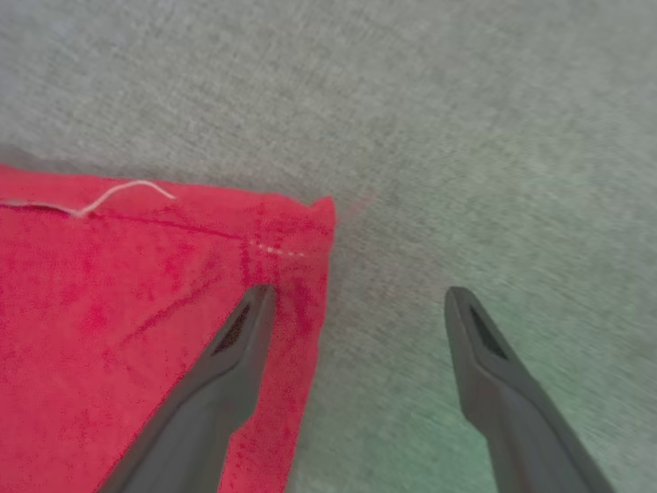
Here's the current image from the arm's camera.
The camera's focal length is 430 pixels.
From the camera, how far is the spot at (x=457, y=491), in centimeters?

Looks like 12.5 cm.

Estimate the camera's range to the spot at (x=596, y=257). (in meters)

0.125 m from the camera.

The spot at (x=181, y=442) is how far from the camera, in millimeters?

I'd say 68 mm.

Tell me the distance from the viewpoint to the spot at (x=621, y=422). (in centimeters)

The camera is 12.6 cm from the spot at (x=621, y=422).

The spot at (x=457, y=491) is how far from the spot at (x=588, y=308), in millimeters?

Around 65 mm, point to point.

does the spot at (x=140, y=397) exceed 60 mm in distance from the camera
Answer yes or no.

yes

